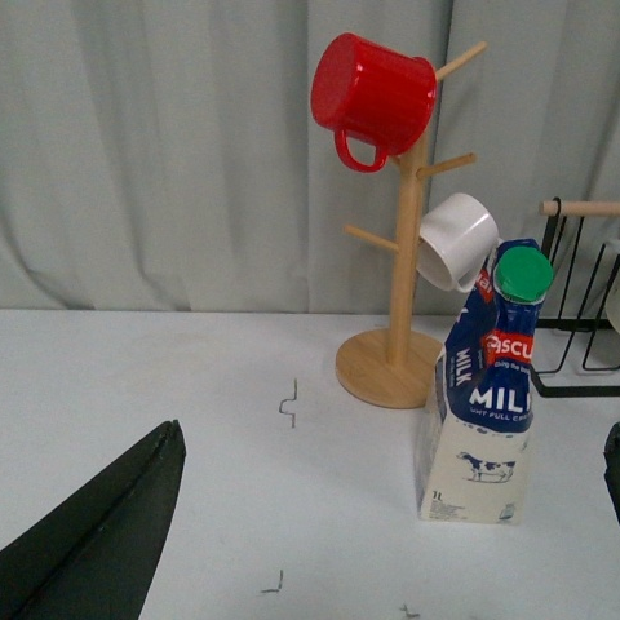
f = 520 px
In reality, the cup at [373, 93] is 0.088 m wide.
